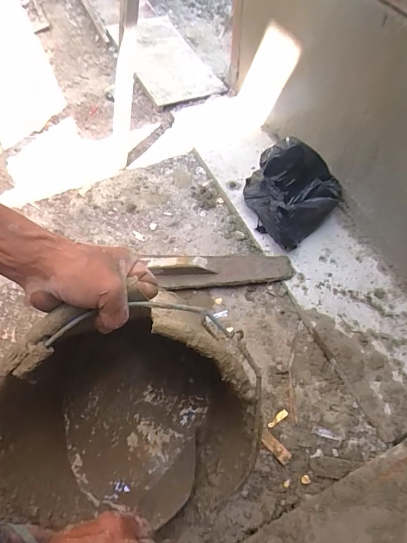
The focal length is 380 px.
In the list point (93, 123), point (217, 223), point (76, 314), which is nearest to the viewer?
point (76, 314)

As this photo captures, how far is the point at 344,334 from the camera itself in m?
0.996

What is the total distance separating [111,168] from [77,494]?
1321 millimetres

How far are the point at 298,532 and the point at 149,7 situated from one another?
2424 mm

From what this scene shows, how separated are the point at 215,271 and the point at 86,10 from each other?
1.855 m

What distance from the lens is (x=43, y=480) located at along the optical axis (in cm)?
46.7

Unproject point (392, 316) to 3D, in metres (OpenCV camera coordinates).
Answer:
(0.509, 0.122, 1.017)

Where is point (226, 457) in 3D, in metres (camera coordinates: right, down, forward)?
(0.028, 0.229, 0.464)

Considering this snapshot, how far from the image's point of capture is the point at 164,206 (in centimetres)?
126.0

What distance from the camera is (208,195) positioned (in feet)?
4.208

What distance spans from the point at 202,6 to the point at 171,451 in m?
2.536

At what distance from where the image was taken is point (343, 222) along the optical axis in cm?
120.4

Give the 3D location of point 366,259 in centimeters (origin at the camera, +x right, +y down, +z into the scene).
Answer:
(48.0, -3.4, 111.2)

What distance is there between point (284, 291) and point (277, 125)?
666 mm

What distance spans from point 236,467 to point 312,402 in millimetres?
552

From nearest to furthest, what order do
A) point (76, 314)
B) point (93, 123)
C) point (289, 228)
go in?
point (76, 314)
point (289, 228)
point (93, 123)

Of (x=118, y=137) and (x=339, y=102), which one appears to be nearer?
(x=339, y=102)

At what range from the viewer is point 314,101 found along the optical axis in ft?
4.000

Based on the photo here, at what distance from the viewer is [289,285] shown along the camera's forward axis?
106.8 centimetres

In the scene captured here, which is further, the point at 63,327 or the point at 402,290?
the point at 402,290

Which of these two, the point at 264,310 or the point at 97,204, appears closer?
the point at 264,310

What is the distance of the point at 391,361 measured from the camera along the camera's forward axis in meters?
0.956

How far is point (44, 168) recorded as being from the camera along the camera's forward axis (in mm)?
1619
